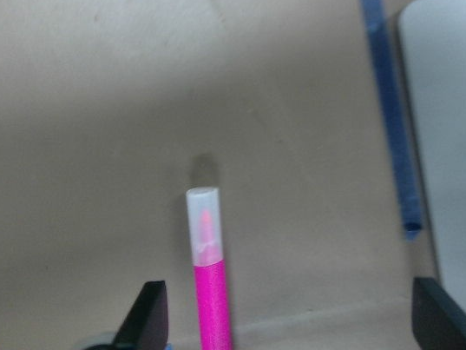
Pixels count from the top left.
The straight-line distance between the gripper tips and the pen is 5.4 centimeters.
